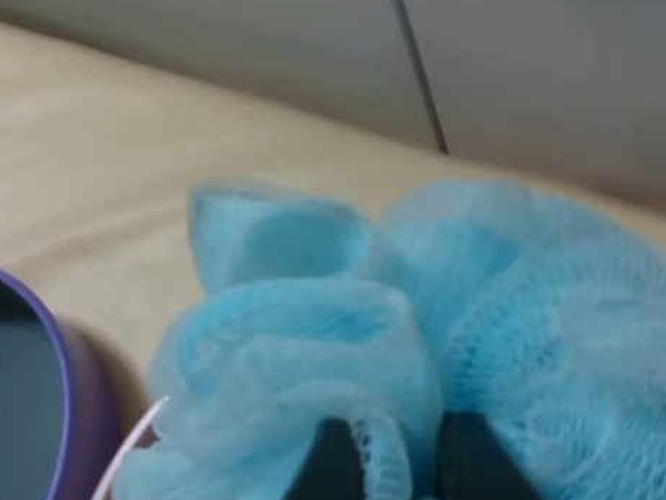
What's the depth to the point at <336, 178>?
32.7 centimetres
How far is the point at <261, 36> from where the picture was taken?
35.2 centimetres
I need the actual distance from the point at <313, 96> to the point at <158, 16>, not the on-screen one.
7.5 centimetres
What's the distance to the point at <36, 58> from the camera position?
40.0 centimetres
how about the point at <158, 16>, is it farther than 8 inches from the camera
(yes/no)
yes
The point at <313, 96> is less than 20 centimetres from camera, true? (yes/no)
no
